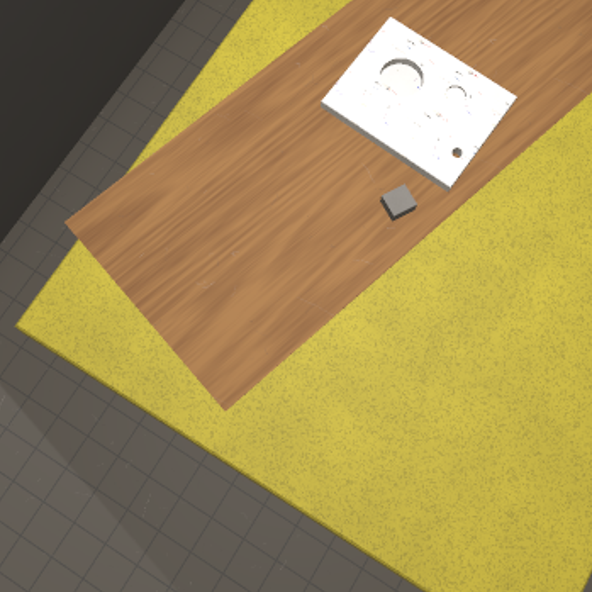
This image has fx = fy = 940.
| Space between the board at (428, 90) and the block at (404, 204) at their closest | 0.9 inches |
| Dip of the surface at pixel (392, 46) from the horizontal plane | 0° |
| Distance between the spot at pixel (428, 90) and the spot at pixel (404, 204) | 4.6 inches |
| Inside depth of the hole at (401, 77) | 0.4 inches |
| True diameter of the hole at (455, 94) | 0.8 inches |
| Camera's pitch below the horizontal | 75° |
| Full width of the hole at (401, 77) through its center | 1.6 inches |
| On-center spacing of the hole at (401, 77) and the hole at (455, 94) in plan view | 2.1 inches |
